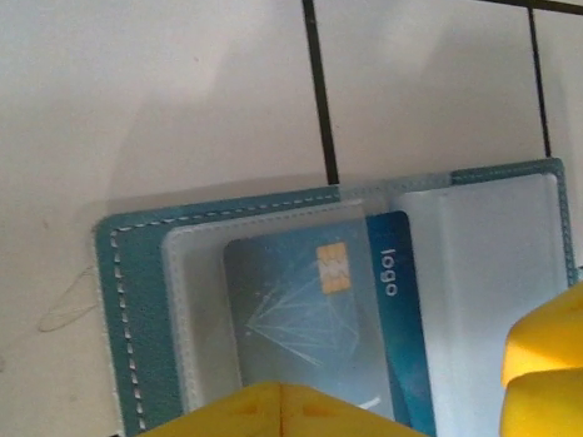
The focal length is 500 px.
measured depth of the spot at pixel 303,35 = 12.4 centimeters
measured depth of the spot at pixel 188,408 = 9.6 centimeters
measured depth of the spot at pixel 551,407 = 7.7 centimeters
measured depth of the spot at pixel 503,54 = 17.0 centimeters
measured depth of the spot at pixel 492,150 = 16.3 centimeters
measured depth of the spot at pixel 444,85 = 15.2 centimeters
